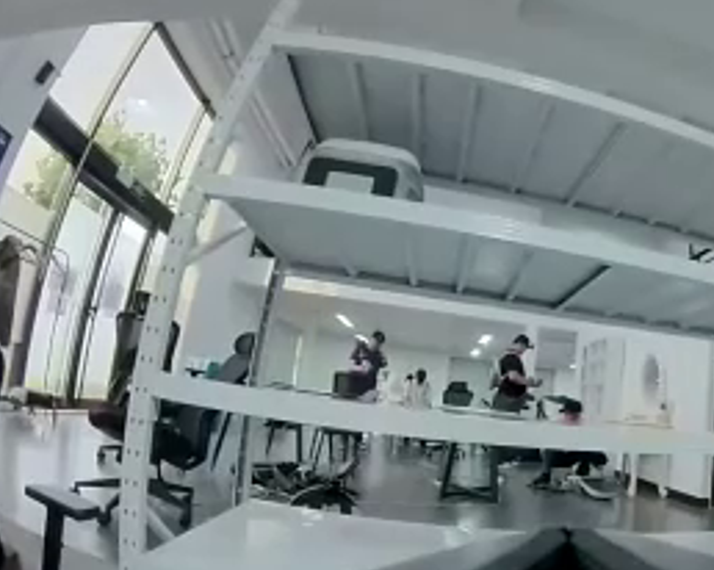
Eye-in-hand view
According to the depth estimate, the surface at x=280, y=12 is 108 cm from the camera.
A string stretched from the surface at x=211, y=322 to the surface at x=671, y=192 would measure 612 cm.
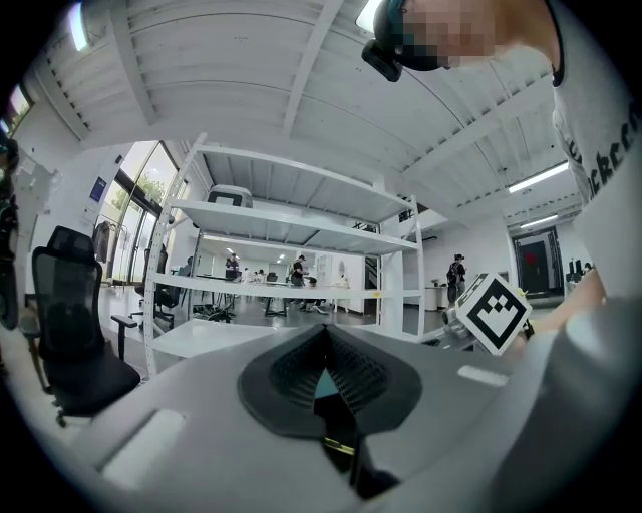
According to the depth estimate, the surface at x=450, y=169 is 187 cm from the camera.
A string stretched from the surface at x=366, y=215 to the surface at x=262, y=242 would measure 116 cm.
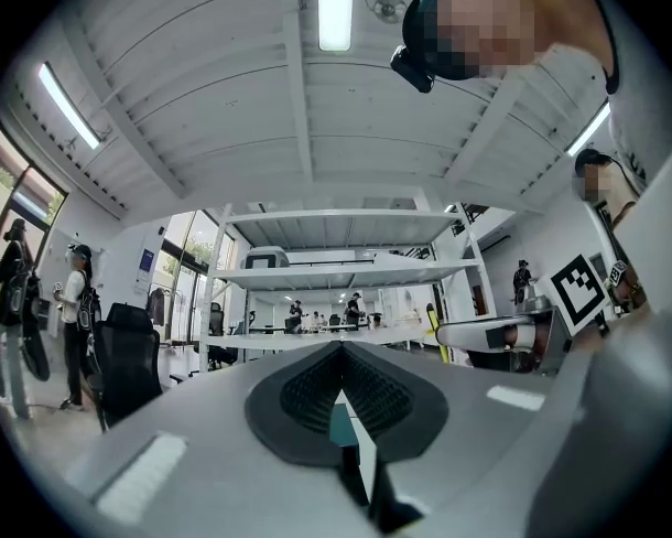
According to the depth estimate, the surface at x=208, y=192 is 183 cm from the camera.
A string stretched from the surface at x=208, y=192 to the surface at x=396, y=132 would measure 245 cm.
